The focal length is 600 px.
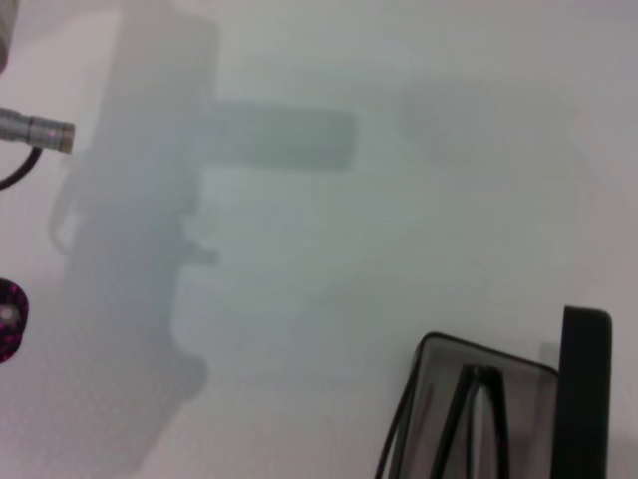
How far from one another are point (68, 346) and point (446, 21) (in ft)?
1.068

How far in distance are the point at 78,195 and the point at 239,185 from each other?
0.278 ft

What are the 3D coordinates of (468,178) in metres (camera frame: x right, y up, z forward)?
(0.086, 0.038, 0.364)

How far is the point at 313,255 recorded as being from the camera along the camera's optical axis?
32.4 cm

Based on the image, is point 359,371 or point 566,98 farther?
point 566,98

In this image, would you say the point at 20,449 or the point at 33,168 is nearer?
the point at 20,449

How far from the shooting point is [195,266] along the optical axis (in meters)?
0.311

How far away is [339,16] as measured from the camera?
419mm

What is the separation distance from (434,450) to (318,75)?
237 millimetres

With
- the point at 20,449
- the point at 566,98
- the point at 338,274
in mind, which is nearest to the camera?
the point at 20,449

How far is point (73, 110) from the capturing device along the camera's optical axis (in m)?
0.349

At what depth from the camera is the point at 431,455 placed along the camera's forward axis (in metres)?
0.276

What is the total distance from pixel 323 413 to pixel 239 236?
103 millimetres

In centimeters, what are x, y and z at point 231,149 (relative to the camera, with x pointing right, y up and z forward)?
(-5.5, 5.4, 35.1)

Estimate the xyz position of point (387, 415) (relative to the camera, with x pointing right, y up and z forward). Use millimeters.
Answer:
(29, -83, 287)

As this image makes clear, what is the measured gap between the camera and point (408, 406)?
0.943 ft

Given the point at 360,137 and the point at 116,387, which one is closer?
the point at 116,387

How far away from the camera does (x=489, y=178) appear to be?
0.366 m

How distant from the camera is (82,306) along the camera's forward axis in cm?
29.3

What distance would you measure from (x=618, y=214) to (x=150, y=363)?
27.9 centimetres

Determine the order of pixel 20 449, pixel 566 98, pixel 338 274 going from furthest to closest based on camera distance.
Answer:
pixel 566 98 > pixel 338 274 > pixel 20 449

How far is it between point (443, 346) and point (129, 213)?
0.177 m

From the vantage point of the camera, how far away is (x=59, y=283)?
297 millimetres
